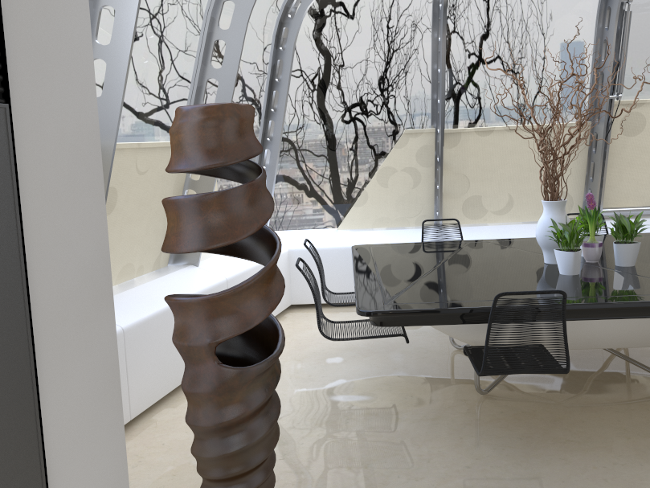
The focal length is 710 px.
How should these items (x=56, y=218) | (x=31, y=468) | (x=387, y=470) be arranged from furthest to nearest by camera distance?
(x=387, y=470) → (x=56, y=218) → (x=31, y=468)

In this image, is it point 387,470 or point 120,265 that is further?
point 120,265

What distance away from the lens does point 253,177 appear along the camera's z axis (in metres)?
2.96

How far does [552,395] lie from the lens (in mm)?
4592

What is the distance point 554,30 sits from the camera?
680 cm

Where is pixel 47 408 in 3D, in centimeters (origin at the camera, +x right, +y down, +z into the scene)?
(-80, 47, 203)

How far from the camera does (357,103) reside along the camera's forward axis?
7105 mm

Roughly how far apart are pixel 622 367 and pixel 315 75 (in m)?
3.84

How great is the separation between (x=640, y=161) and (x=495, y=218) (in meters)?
1.52

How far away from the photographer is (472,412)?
14.3ft

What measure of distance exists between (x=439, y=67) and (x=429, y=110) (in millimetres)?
493

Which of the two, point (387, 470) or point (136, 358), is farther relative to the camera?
point (136, 358)

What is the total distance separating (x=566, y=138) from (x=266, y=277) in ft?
17.3

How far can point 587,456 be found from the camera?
3.72 m

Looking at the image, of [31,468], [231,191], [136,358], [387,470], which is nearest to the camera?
[31,468]

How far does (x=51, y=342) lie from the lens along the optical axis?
2045mm

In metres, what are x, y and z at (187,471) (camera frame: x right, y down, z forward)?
(-0.72, 1.18, 3.70)

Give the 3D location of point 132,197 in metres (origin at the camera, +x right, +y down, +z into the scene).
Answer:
(-1.33, -0.32, 4.88)

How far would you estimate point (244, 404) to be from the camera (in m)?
2.79

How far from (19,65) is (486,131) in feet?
19.0

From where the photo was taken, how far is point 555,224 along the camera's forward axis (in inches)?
179

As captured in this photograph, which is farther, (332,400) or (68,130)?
(332,400)

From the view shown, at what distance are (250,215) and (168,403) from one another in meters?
2.43
